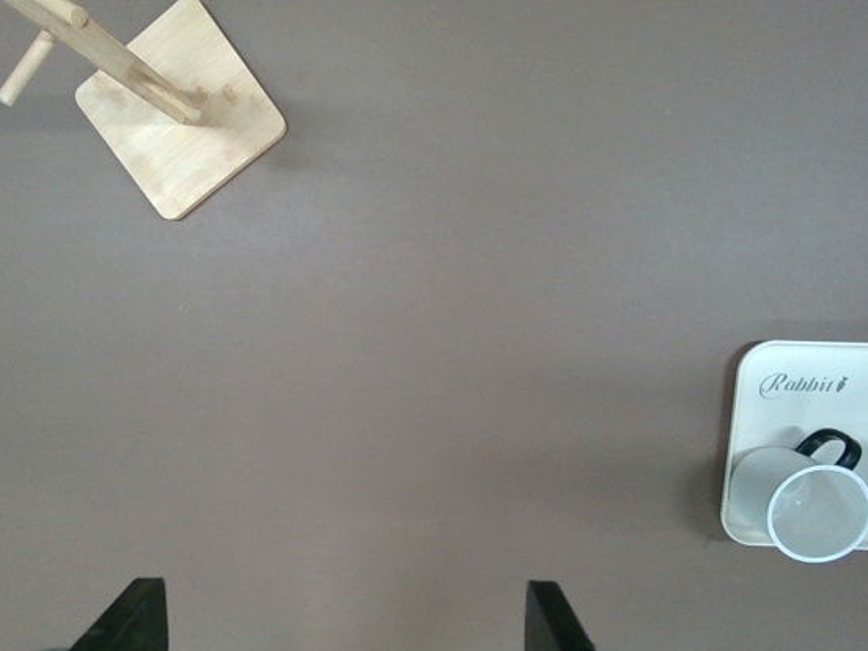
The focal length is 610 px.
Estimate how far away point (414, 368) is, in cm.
64.8
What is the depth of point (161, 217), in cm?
63.7
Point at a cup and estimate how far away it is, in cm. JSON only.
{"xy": [813, 507], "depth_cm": 62.3}
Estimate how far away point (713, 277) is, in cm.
61.8
